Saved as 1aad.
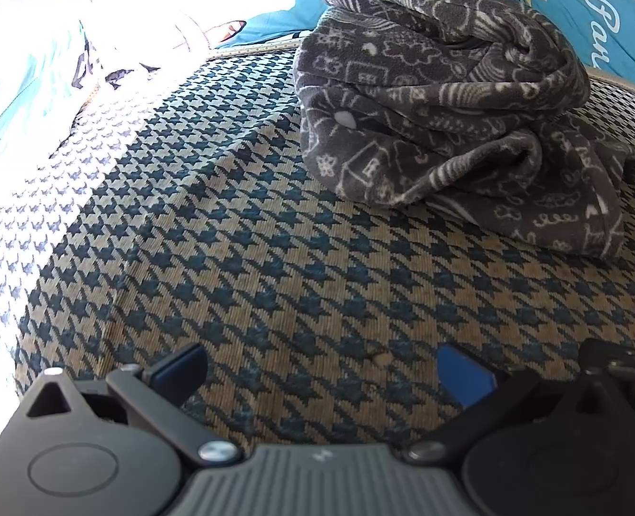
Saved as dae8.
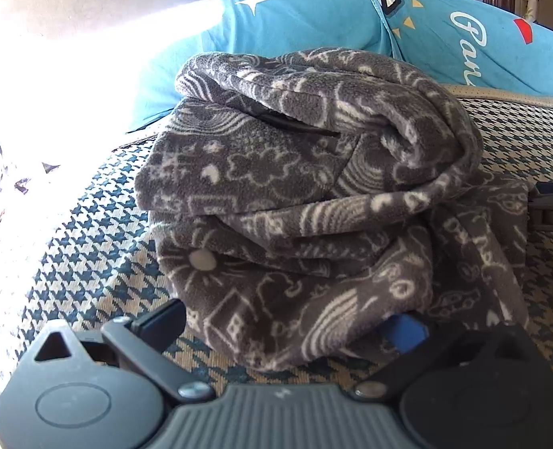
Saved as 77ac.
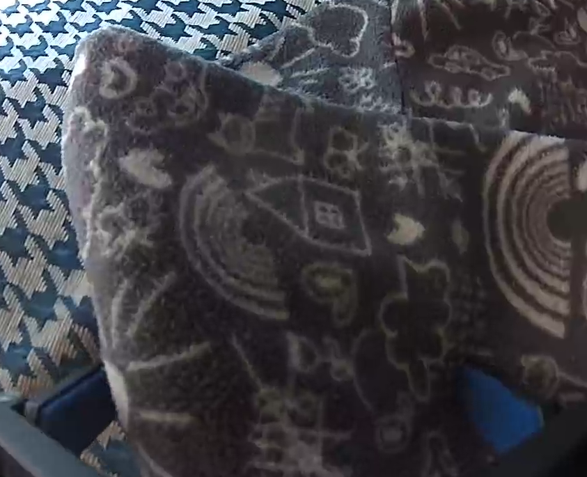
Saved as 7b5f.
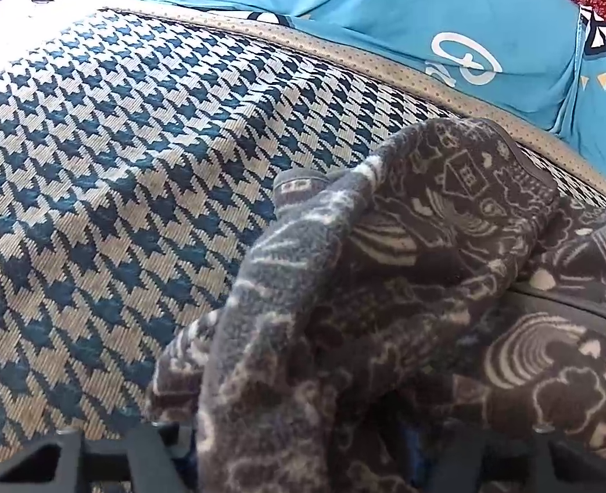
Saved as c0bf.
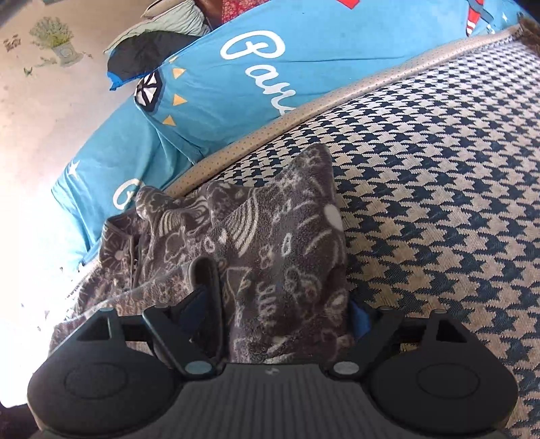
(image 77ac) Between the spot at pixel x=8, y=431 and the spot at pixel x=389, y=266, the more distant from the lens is the spot at pixel x=389, y=266.
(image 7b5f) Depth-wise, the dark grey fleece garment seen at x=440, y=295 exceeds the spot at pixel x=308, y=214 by 1.2 in.
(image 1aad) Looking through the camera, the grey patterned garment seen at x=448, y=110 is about 8.3 in away.
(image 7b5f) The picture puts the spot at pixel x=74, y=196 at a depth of 7.7 in.
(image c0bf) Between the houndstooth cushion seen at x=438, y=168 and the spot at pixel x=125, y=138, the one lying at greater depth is the spot at pixel x=125, y=138.
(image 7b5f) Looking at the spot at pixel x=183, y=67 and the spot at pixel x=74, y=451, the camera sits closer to the spot at pixel x=74, y=451.
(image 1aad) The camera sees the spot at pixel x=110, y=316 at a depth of 7.1 in.
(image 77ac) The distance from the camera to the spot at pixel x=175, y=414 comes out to 4.3 in.
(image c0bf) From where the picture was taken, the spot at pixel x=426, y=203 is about 6.1 in away.
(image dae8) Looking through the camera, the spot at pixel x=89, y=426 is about 1.6 in away.
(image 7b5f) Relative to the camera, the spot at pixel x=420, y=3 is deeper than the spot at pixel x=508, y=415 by 8.8 in.
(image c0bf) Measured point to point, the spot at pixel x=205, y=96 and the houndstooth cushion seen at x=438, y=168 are 11.7 in apart.
